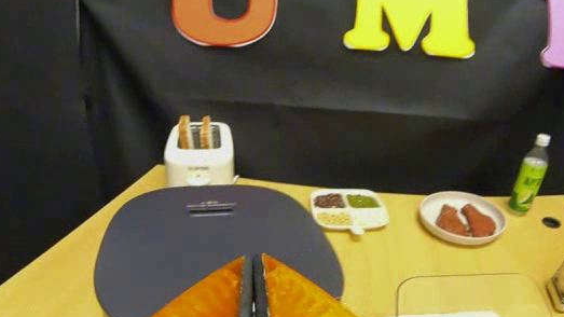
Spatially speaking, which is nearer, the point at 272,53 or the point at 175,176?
the point at 175,176

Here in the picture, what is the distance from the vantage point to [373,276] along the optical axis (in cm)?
49.6

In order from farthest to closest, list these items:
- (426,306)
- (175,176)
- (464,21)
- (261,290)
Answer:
(464,21) > (175,176) > (426,306) > (261,290)

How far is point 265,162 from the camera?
0.881 meters

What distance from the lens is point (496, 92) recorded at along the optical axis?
2.374ft

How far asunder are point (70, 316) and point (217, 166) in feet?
1.160

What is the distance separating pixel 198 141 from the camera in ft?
2.086

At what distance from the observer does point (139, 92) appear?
0.833 meters

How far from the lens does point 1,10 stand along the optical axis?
0.540m

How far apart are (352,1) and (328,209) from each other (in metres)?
0.532

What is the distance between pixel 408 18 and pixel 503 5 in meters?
0.279

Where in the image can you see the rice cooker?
[215, 236]

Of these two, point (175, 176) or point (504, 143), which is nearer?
point (175, 176)

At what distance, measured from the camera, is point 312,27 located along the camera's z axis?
74.0cm

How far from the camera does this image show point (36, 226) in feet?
2.632

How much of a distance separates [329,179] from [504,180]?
0.492 metres

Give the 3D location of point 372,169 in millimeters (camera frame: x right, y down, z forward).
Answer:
(230, 37, 854)

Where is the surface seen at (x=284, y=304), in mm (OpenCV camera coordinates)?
(1, 55, 103)
